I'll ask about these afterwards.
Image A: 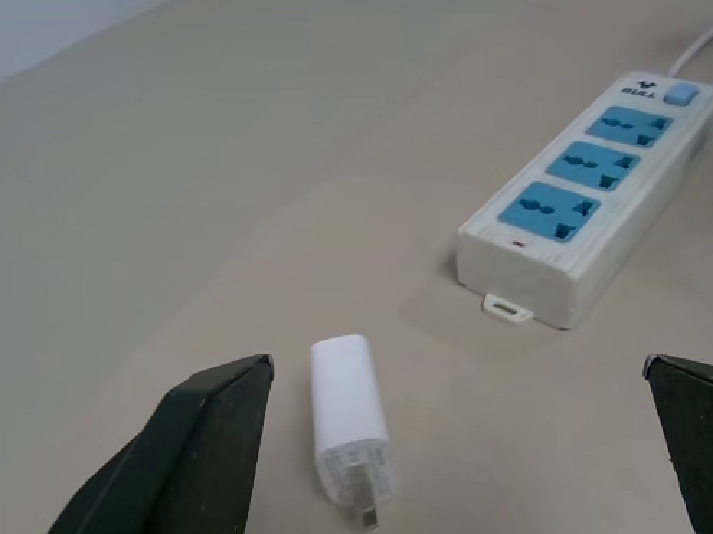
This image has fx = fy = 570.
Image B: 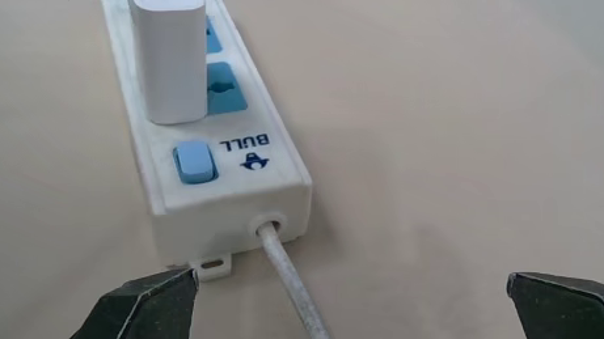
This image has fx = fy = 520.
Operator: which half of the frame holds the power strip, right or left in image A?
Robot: Right.
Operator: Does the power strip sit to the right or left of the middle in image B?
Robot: Left.
